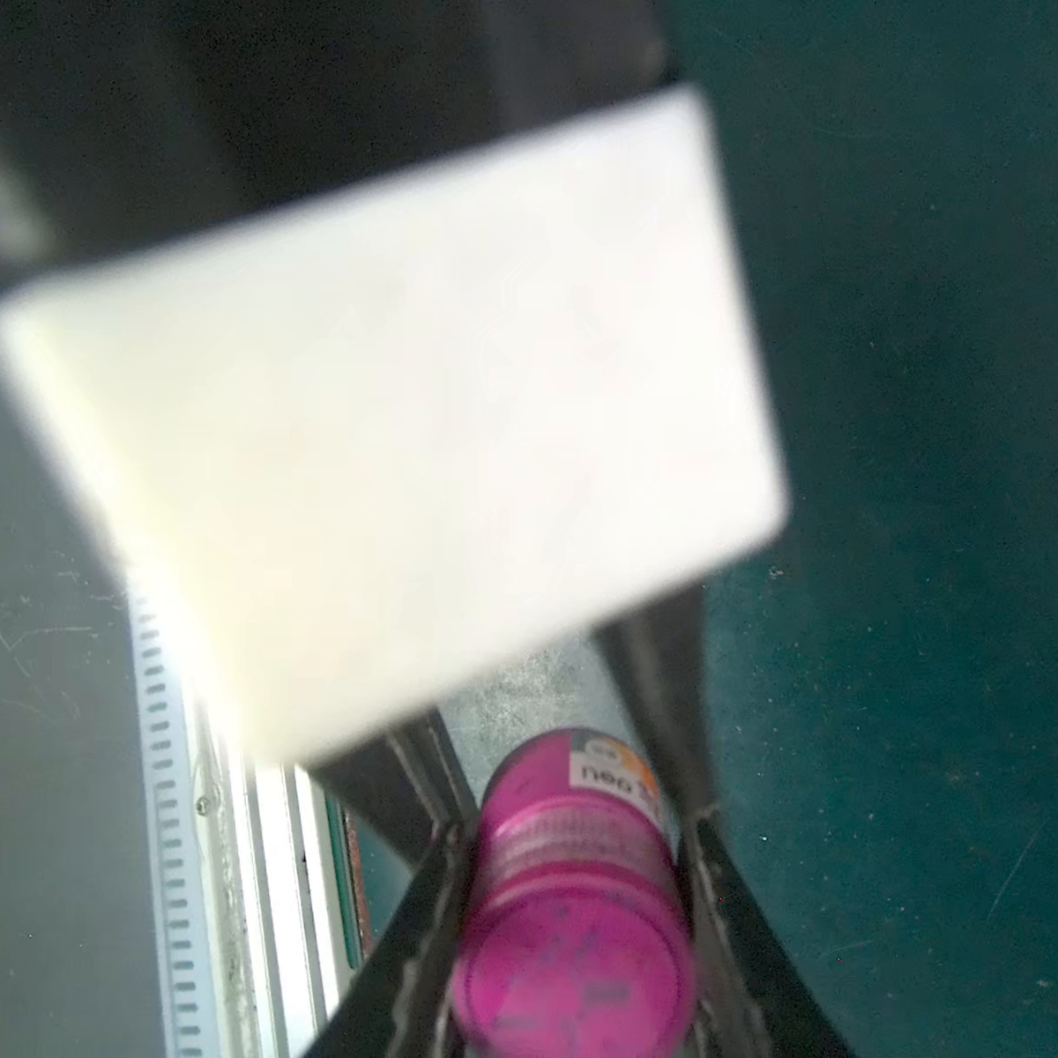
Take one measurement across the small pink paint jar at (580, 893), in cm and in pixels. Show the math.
Actual size ≈ 2.8 cm
Edges: (472, 893), (677, 893)
Apparent size = 677 − 472 = 205 px
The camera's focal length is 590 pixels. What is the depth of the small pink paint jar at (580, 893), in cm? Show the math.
Depth = focal length × actual size ÷ apparent size = 590 × 2.8 ÷ 205 = 8.1 cm
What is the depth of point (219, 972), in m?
0.35
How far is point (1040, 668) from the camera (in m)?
0.24
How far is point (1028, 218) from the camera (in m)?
0.25
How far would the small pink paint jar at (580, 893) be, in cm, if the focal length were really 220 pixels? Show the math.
Depth = focal length × actual size ÷ apparent size = 220 × 2.8 ÷ 205 = 3.0 cm
